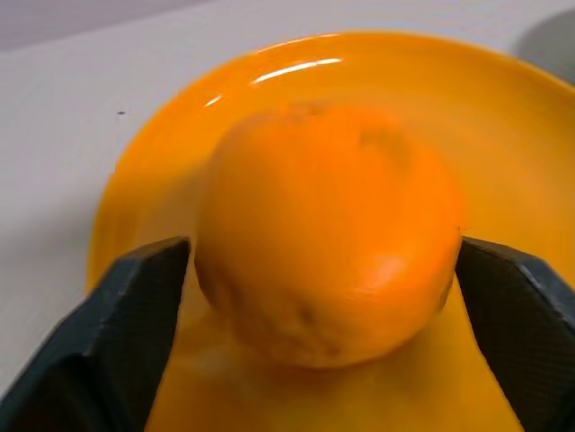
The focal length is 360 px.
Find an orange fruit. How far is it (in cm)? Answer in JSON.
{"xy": [328, 234], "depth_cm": 7.2}
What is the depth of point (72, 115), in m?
0.196
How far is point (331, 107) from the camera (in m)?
0.090
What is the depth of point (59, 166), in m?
0.173
